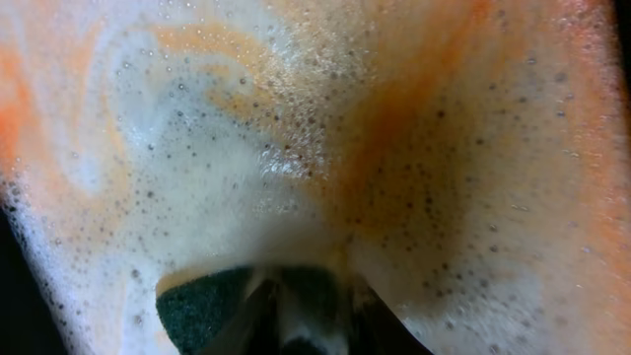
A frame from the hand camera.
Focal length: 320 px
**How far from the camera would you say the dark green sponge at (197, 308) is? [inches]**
3.7 inches

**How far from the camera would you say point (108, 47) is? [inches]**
3.3 inches

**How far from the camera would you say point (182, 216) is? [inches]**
3.5 inches

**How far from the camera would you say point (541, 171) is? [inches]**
3.0 inches

